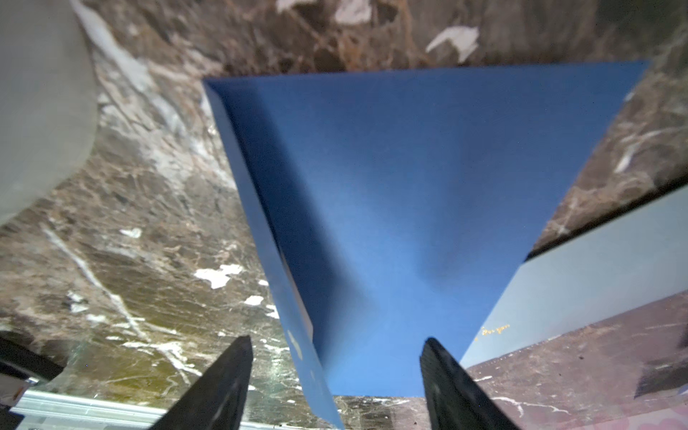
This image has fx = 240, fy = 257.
**Question:** At what distance from the camera does point (x=342, y=200) appear?
**Answer:** 8.4 cm, roughly.

**Question:** Which object, point (x=612, y=255) or point (x=479, y=402), has more distance to the camera?
**Answer:** Point (x=612, y=255), I'd say.

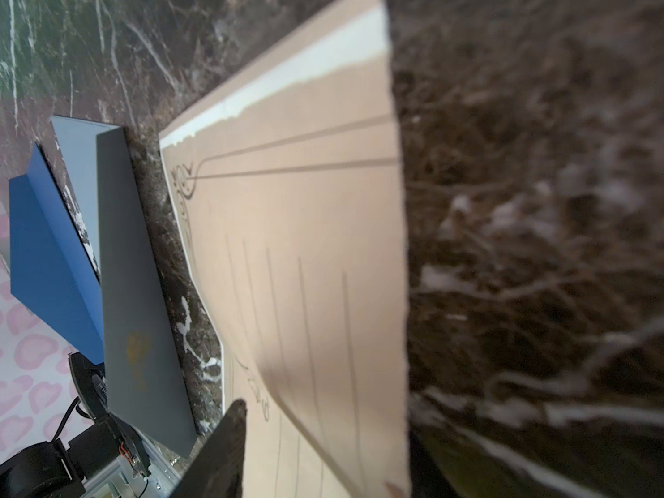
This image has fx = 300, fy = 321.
**Question:** At what distance from the camera does point (x=86, y=455) appear?
**Answer:** 42.4 cm, roughly.

